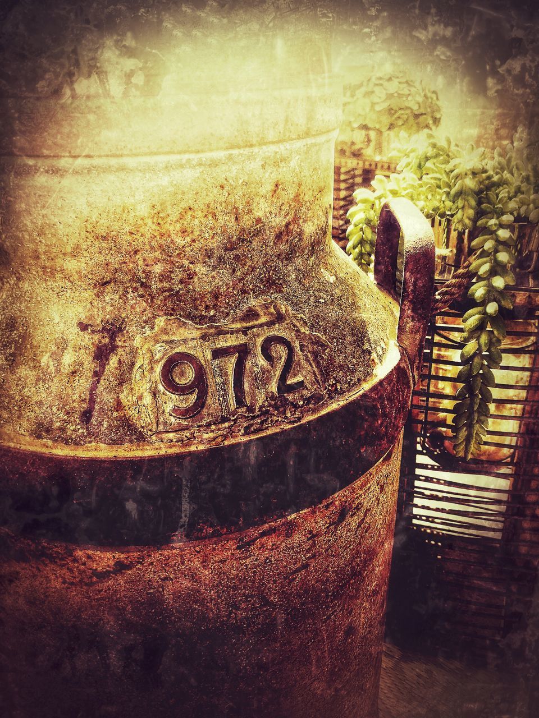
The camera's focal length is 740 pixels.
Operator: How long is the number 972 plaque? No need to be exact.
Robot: 11 centimeters.
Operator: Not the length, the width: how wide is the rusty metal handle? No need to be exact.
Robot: 4 centimeters.
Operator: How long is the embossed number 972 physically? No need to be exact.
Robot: 7 centimeters.
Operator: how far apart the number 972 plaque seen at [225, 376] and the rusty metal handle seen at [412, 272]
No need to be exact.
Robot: 14 centimeters.
